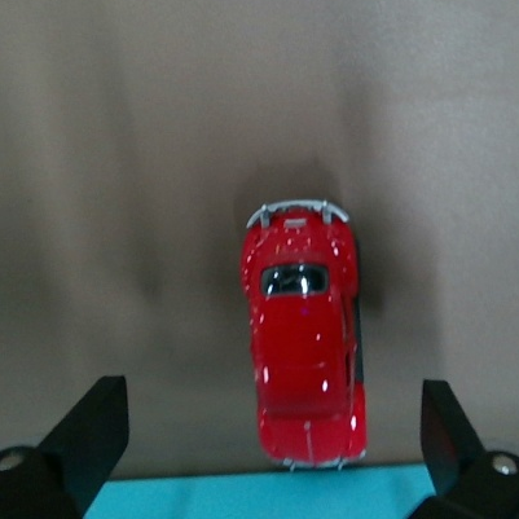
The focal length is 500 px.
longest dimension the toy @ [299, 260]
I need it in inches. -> 3.9
